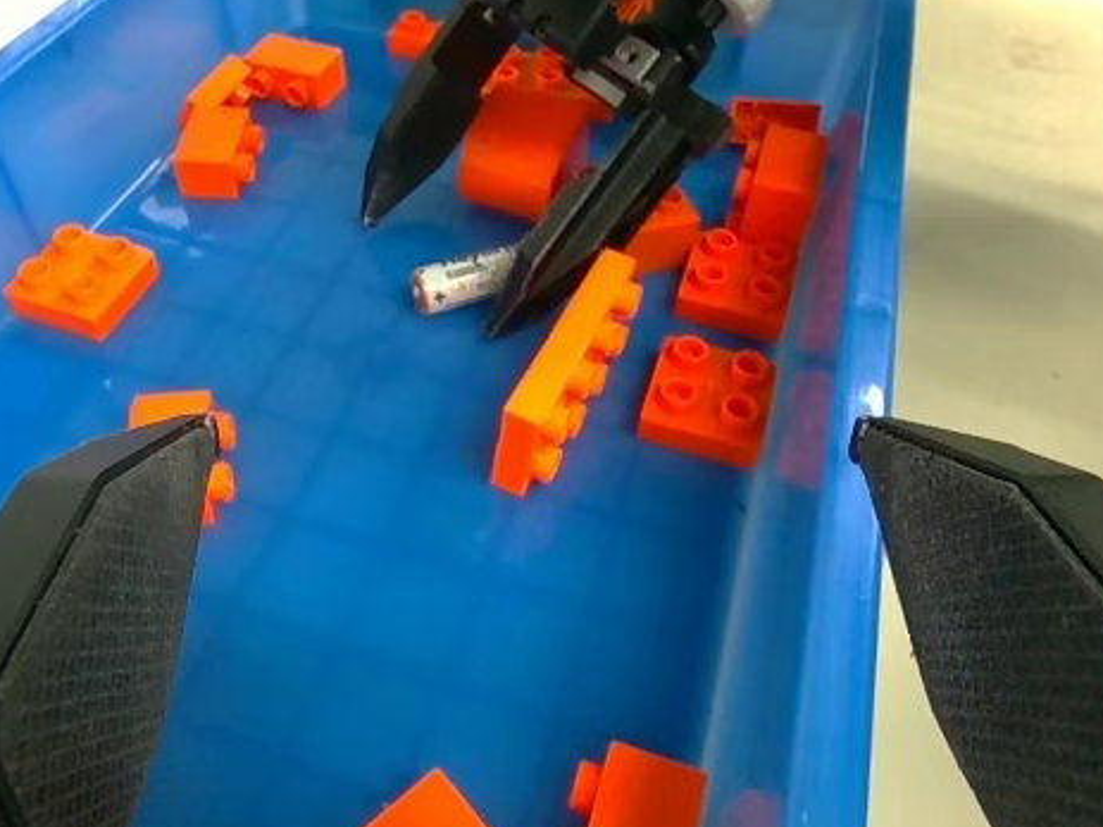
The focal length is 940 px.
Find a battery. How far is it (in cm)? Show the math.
Position in the image: (449, 284)
Opposite edges: (413, 294), (507, 270)
Size in the image = √((507 - 413)² + (294 - 270)²) = 97 px
Physical size ≈ 2.7 cm
Depth = focal length × physical size / size in the image = 940 × 2.7 / 97 = 26.2 cm
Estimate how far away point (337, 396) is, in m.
0.246
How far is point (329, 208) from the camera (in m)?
0.294
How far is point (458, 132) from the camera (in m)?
0.280
